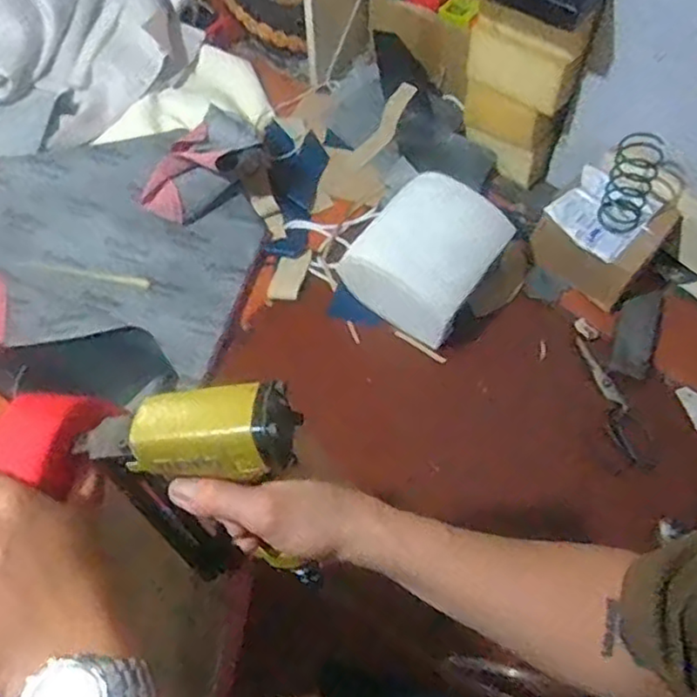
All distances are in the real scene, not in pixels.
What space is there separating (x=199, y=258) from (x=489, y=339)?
0.455 metres

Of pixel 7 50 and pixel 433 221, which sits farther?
pixel 7 50

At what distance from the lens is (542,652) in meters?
0.425

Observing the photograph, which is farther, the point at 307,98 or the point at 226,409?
the point at 307,98

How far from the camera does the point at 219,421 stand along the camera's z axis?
379mm

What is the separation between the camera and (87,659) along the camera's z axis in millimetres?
327

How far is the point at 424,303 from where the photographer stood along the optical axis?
896mm

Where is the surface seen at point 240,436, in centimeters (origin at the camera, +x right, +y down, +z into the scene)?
(-6.0, 4.9, 37.1)

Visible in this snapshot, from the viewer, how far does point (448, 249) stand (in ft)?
2.969

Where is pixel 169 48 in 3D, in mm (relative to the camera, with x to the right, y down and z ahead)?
(-305, -512, 1136)

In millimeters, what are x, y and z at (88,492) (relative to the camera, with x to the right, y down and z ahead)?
(-162, 90, 415)

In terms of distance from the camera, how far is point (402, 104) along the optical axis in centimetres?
114.0

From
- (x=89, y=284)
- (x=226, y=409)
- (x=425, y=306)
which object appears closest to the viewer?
(x=226, y=409)

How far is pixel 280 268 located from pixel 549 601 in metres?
0.702

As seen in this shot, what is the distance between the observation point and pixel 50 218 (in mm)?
1048

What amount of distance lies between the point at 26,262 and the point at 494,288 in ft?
2.366

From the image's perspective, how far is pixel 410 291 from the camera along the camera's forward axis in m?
0.890

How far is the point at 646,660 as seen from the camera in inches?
16.13

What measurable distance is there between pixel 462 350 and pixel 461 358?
12mm

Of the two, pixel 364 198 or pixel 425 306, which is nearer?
pixel 425 306

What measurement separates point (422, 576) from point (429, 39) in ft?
3.128

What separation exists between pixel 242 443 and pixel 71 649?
0.133 metres

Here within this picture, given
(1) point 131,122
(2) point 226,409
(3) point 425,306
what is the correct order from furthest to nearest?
(1) point 131,122, (3) point 425,306, (2) point 226,409
